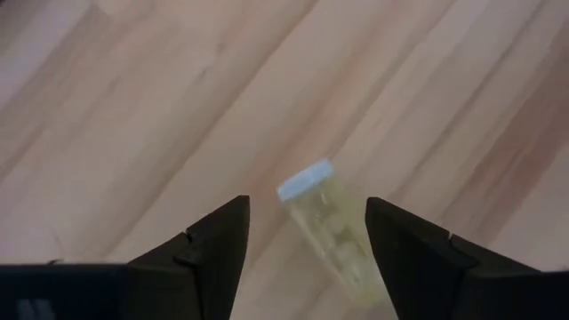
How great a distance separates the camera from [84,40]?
0.140 m

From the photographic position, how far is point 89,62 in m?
0.139

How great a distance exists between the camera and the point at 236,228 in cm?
8.7

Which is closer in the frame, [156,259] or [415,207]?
[156,259]

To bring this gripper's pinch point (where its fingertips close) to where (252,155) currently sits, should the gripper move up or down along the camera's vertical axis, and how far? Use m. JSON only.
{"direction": "up", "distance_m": 0.023}

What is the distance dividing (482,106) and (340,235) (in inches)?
3.72

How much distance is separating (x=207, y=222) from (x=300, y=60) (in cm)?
9.4

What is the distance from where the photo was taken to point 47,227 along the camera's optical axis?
0.132 meters

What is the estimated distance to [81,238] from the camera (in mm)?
132

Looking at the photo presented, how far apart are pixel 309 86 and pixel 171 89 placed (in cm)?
6.7

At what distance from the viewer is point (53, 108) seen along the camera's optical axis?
0.136 metres

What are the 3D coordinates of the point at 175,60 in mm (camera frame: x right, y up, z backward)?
(-54, 50, -140)

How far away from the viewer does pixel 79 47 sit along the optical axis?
13.9 centimetres

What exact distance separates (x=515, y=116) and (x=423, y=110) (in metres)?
0.046

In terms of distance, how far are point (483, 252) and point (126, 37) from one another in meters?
0.166

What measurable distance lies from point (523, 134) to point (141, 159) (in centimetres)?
18.5

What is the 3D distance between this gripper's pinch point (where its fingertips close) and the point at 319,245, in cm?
3.1

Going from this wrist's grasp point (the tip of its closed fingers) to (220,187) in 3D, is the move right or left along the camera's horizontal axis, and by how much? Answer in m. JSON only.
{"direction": "left", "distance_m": 0.041}

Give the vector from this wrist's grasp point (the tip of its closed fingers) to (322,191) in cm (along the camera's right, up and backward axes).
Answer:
(0.7, 0.6, -2.6)

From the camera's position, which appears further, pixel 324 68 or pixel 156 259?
pixel 324 68

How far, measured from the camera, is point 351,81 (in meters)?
0.141

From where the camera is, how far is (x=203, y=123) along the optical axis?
0.451 feet

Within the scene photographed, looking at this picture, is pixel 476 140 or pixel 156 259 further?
pixel 476 140

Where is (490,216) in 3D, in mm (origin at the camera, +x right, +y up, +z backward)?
(97, -26, -136)

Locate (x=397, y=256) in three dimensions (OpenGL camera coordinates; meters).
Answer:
(0.032, -0.027, -0.082)
